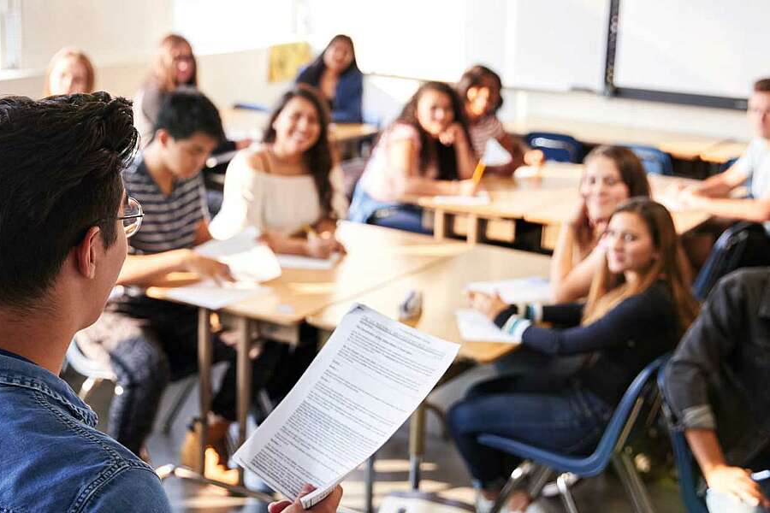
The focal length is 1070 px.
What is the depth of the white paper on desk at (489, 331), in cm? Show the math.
Opposite edges: (458, 330), (518, 333)
Physical size ≈ 19.2 cm
Size in pixels = sqrt((518 - 458)^2 + (333 - 330)^2) = 60 px
Depth = focal length * physical size / size in pixels = 1070 * 19.2 / 60 = 342.4 cm
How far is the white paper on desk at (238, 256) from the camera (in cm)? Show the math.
Opposite edges: (195, 249), (281, 274)
Physical size ≈ 31.7 cm
Size in pixels = sqrt((281 - 195)^2 + (274 - 249)^2) = 90 px
Depth = focal length * physical size / size in pixels = 1070 * 31.7 / 90 = 376.9 cm
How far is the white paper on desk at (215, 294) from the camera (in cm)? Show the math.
Opposite edges: (167, 289), (261, 293)
Physical size ≈ 31.6 cm
Size in pixels = sqrt((261 - 167)^2 + (293 - 289)^2) = 94 px
Depth = focal length * physical size / size in pixels = 1070 * 31.6 / 94 = 359.7 cm
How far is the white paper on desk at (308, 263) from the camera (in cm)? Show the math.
Opposite edges: (279, 262), (339, 262)
Physical size ≈ 22.7 cm
Size in pixels = 339 - 279 = 60 px
Depth = focal length * physical size / size in pixels = 1070 * 22.7 / 60 = 404.8 cm
